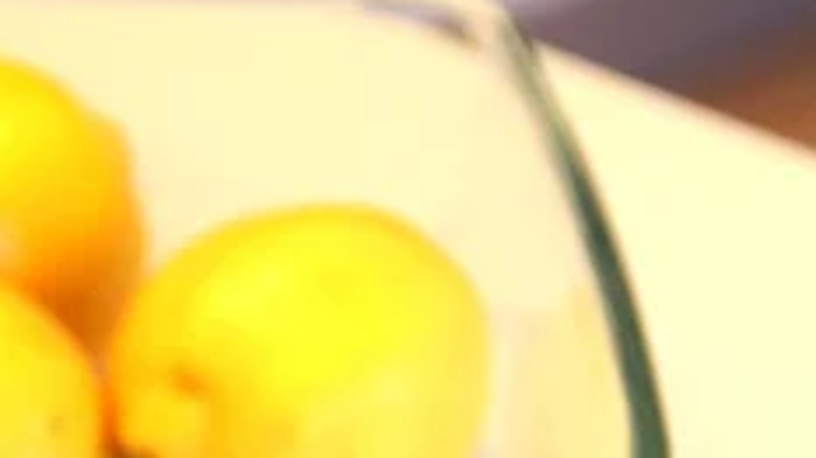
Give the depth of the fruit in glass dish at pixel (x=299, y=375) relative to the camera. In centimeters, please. Around 69.7 centimeters.
